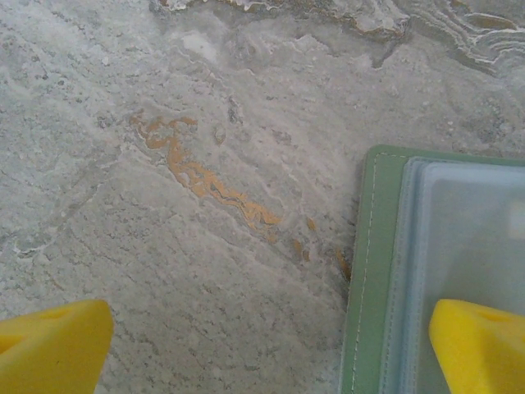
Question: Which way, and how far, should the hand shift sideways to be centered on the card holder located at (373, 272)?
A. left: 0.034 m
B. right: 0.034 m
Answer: B

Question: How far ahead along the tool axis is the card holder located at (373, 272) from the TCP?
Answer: 0.016 m.

